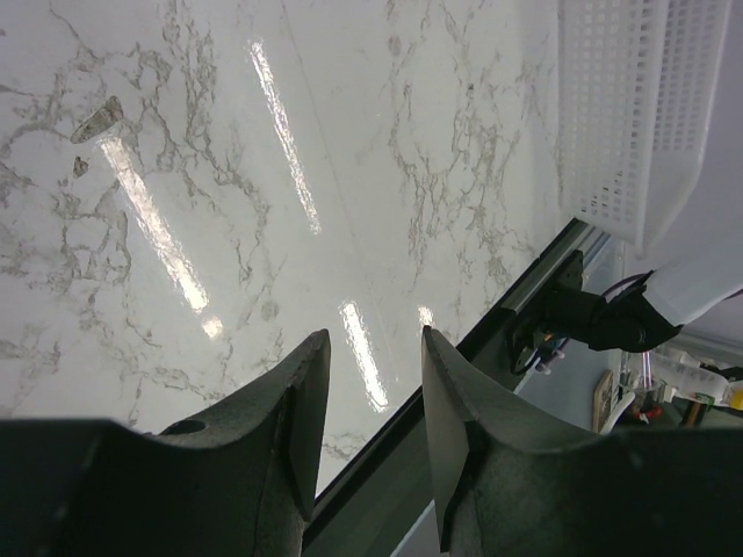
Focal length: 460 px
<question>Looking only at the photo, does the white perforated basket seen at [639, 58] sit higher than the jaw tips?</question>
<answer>Yes</answer>
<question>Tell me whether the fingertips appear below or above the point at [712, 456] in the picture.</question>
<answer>Above</answer>
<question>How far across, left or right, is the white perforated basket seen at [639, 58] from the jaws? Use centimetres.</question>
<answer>Right: 23.5cm</answer>
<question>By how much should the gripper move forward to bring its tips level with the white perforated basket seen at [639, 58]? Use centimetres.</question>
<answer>32.7cm</answer>
